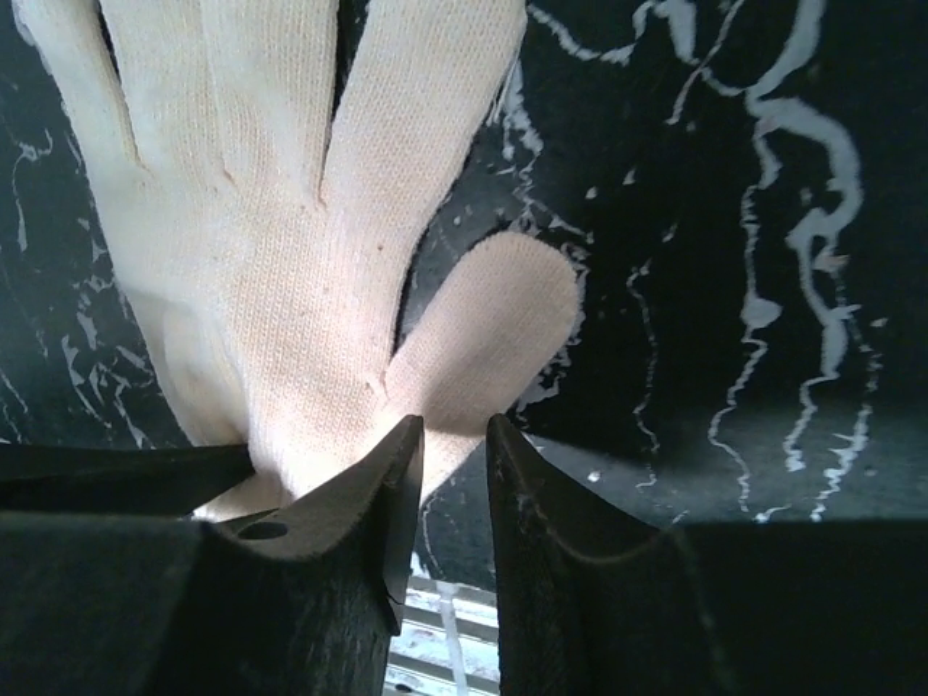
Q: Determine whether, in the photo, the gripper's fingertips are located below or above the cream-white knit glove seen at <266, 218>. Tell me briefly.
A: In the photo, the gripper's fingertips are below the cream-white knit glove seen at <266, 218>.
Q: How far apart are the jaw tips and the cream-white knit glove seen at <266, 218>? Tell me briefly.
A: roughly 0.073 m
